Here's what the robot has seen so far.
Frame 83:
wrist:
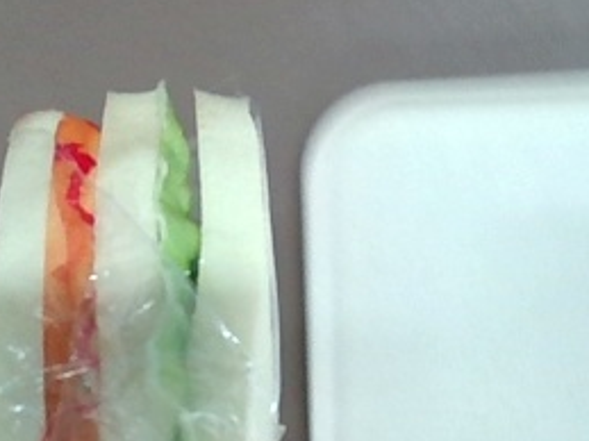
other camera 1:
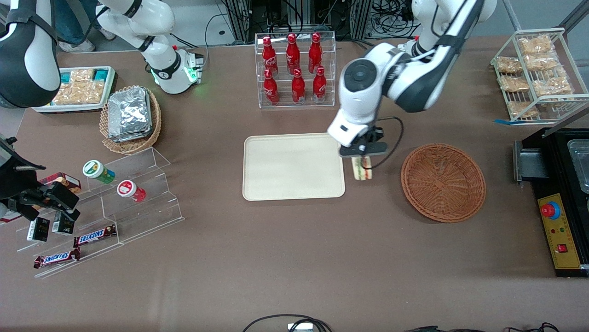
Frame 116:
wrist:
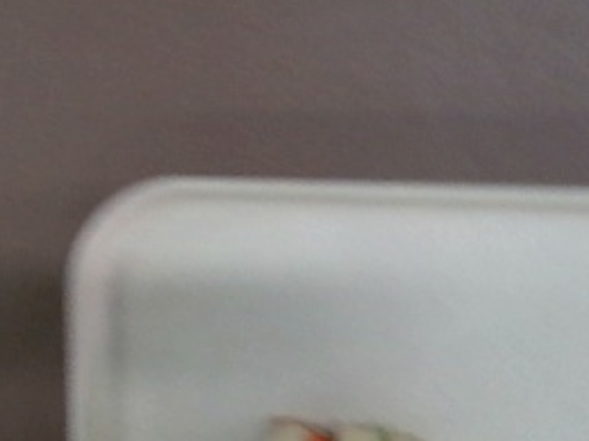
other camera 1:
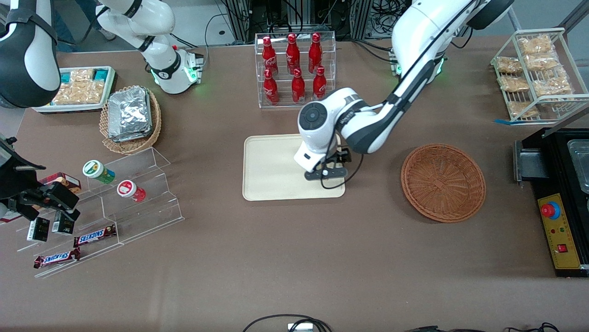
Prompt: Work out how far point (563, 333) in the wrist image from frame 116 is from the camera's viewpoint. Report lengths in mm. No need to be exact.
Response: 253

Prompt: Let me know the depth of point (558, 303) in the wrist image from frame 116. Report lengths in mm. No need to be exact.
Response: 253

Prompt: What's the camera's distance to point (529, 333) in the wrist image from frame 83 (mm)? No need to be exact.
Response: 351

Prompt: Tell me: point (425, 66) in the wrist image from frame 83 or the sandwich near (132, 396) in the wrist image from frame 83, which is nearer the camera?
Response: sandwich near (132, 396) in the wrist image from frame 83

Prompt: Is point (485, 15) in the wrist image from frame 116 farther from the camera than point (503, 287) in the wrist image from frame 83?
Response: no

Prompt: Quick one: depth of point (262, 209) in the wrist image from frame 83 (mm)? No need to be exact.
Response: 169

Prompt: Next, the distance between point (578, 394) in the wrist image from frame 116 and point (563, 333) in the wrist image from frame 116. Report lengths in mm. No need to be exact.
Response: 18

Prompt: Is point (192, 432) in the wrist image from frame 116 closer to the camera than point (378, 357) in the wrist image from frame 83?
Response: yes

